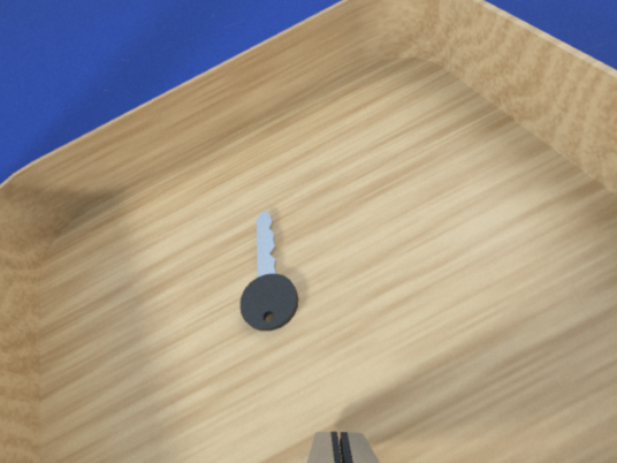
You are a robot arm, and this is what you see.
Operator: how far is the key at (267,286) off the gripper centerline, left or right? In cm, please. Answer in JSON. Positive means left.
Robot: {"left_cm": 2}
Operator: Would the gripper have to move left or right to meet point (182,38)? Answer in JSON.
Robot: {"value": "left"}
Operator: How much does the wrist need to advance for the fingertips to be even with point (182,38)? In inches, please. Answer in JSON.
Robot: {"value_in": 7}
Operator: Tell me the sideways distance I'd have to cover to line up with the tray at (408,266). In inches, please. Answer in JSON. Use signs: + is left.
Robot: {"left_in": -1}
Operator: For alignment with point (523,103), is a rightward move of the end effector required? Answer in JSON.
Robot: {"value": true}
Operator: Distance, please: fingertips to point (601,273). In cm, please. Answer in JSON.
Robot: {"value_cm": 9}
